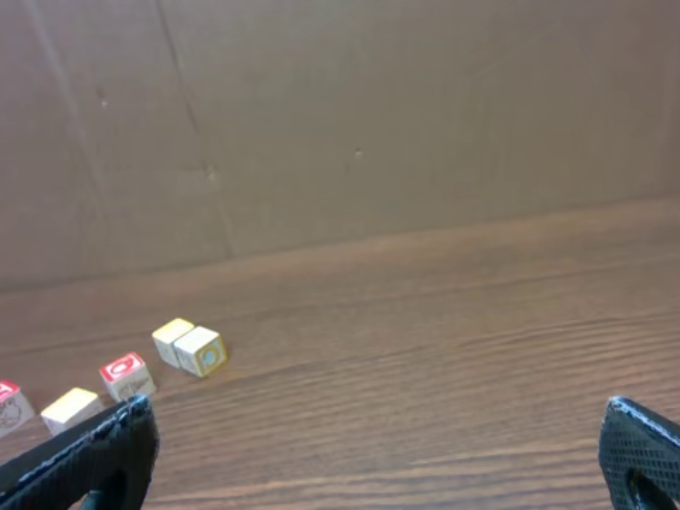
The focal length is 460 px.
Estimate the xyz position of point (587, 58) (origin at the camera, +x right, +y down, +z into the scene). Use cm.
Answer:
(30.2, -24.0, 53.5)

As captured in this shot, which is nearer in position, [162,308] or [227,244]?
[162,308]

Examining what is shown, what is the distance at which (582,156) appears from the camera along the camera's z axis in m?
0.585

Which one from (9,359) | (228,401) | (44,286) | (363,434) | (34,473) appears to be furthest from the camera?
(44,286)

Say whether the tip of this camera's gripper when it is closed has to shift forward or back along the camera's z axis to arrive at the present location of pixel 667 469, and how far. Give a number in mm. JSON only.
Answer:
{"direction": "back", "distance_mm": 25}

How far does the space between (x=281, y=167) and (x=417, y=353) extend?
321mm

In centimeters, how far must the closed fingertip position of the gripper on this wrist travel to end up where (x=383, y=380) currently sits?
28.8

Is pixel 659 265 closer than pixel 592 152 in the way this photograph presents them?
Yes

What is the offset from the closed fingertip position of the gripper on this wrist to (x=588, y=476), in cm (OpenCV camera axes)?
(14.1, 9.8, 16.7)

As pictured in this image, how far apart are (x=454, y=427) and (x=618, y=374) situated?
13.3cm

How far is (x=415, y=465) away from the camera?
0.967ft

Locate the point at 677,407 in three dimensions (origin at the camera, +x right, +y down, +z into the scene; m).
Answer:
(0.229, 0.103, 0.292)

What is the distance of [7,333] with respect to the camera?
1.864 feet

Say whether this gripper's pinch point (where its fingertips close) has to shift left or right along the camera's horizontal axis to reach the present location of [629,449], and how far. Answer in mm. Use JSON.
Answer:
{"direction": "right", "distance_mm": 46}

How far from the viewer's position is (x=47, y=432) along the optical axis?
39.2cm

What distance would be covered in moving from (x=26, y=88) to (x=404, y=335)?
531 millimetres

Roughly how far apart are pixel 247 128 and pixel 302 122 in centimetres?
6.9

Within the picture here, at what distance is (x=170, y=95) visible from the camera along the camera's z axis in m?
0.570

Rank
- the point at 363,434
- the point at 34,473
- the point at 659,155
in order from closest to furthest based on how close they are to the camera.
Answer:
the point at 34,473
the point at 363,434
the point at 659,155

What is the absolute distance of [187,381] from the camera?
1.379ft

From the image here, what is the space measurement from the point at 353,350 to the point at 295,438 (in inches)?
4.03

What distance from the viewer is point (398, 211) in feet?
2.043

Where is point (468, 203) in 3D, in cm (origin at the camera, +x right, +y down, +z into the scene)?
(17.6, -7.1, 61.6)

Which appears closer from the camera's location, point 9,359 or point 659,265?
point 659,265

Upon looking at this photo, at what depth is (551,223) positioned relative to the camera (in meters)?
0.578

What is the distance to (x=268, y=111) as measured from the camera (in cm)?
57.4

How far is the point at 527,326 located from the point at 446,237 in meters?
0.215
